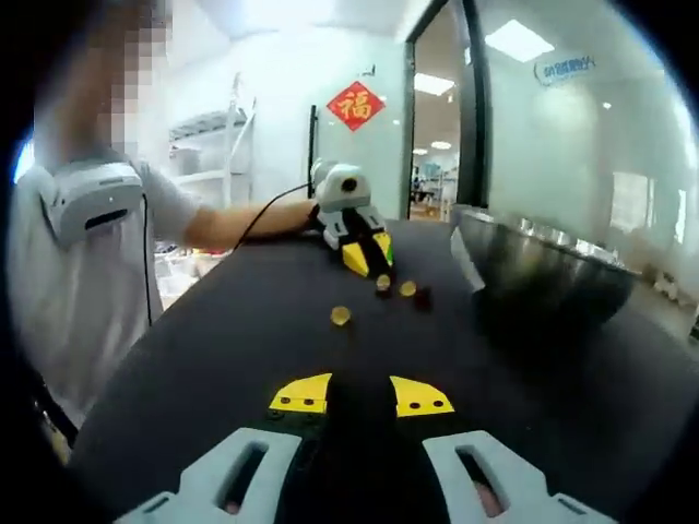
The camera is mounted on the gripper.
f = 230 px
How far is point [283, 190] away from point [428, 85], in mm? It's about 1512 millimeters.
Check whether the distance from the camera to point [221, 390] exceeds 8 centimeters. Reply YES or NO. YES.
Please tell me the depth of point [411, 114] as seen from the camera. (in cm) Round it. The depth is 145 centimeters.
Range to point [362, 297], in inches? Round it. Close to 9 inches.
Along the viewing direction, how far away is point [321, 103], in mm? Point [321, 103] sits about 1480 millimeters away.
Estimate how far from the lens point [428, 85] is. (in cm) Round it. Its depth is about 139 centimeters.
